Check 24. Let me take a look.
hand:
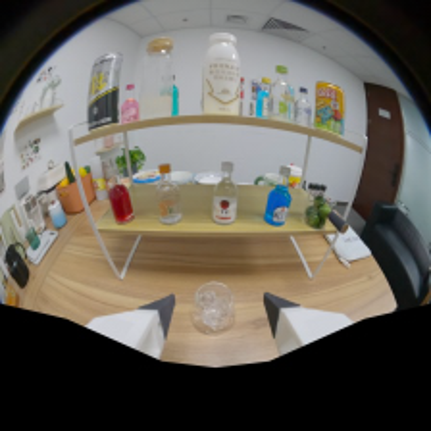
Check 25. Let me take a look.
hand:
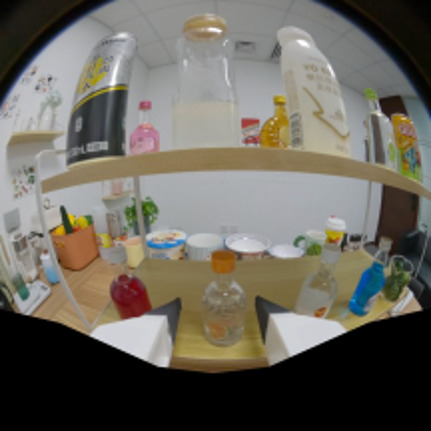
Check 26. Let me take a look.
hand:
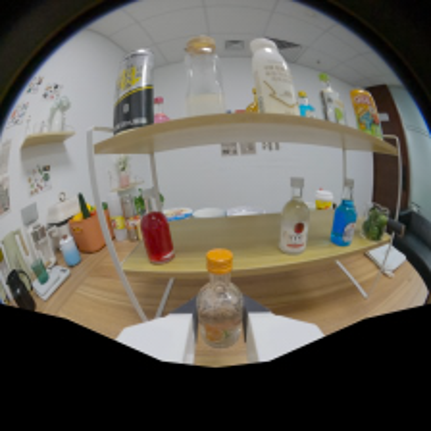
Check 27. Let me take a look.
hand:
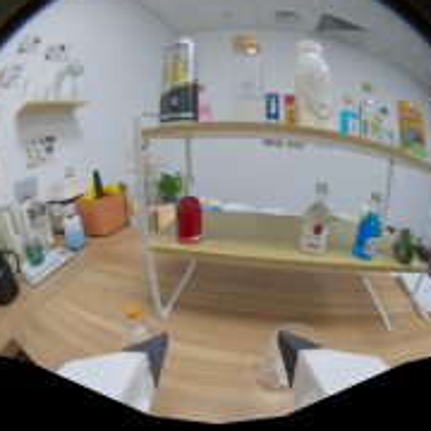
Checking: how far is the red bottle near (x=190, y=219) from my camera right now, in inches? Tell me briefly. Somewhere near 11.6 inches.
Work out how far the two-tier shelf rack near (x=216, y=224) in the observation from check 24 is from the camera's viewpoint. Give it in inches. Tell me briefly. 11.0 inches from the camera.
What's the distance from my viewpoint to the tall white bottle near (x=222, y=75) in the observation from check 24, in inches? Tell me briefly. Depth: 6.1 inches.
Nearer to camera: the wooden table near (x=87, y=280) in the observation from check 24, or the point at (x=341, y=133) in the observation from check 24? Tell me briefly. The closer one is the point at (x=341, y=133) in the observation from check 24.
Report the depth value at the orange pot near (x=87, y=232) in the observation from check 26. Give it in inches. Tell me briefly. The depth is 20.7 inches.
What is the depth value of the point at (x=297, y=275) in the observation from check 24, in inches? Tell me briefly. The depth is 14.6 inches.
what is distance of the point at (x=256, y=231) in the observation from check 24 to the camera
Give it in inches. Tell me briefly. I'd say 10.4 inches.
